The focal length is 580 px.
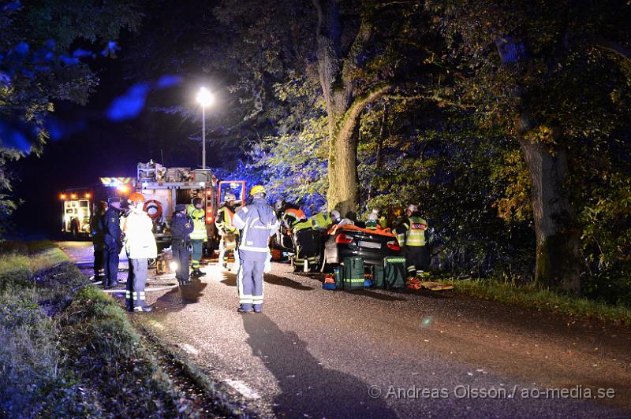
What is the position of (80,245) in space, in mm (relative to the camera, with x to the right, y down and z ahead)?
(-10600, 1621, 26266)

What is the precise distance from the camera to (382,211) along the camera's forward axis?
17.0 metres

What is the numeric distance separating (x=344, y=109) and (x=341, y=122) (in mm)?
464

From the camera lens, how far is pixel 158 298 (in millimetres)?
10430

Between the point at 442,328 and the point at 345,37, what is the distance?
545 inches

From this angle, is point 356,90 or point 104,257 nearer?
point 104,257

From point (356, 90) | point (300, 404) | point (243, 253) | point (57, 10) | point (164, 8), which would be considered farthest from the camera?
point (164, 8)

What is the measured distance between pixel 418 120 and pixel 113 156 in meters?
39.9

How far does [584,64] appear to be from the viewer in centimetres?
1127

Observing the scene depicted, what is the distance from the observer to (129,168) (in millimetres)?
51812

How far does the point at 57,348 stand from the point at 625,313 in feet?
25.7

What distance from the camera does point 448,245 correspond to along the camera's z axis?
15156 mm

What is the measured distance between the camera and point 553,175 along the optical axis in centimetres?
1138

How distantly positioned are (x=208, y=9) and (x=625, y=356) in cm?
2976

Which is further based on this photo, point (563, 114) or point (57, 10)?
point (57, 10)

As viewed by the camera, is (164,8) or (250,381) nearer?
(250,381)

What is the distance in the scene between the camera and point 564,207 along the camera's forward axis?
11.4 metres

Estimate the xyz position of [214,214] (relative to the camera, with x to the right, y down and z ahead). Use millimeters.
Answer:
(-3639, 184, 20875)

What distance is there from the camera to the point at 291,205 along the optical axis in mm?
15062

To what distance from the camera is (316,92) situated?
2233 cm

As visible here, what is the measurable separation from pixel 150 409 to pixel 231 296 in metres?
5.99

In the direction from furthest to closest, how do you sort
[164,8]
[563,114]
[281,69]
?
[164,8], [281,69], [563,114]

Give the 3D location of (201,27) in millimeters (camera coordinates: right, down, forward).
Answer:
(-6181, -9902, 31531)
